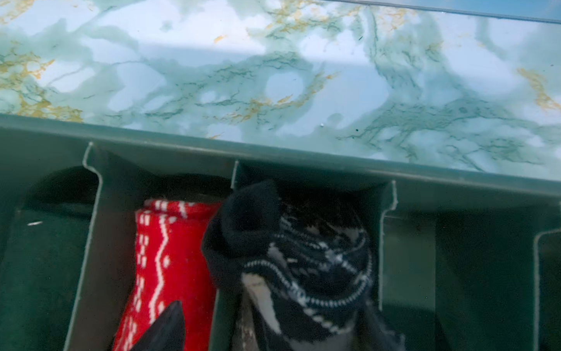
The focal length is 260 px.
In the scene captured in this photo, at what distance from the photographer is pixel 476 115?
18.5 cm

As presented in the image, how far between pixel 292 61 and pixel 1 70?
0.738 feet

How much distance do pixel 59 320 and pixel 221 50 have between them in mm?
177

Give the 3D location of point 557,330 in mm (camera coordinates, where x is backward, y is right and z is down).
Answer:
(-153, 152, 80)

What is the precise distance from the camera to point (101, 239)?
10.8 cm

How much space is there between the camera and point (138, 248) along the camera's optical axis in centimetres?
11.7

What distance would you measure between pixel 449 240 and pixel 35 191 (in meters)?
0.226

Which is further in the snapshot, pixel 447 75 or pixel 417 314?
pixel 447 75

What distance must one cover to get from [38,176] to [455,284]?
0.738 ft

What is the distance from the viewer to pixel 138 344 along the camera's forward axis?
0.068 metres

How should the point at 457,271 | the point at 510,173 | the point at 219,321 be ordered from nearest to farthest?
1. the point at 219,321
2. the point at 457,271
3. the point at 510,173

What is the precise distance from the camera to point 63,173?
0.126 metres

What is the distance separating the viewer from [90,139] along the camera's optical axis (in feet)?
0.312

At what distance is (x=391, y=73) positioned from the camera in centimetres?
18.9

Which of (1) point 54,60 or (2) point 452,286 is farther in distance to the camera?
(1) point 54,60

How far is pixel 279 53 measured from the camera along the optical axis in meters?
0.191

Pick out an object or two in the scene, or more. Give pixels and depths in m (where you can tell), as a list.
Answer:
- red roll [165,262]: 0.109 m
- socks [299,281]
- dark green roll [38,281]: 0.112 m

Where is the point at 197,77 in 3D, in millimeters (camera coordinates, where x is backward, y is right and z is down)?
(-187, -62, -69)
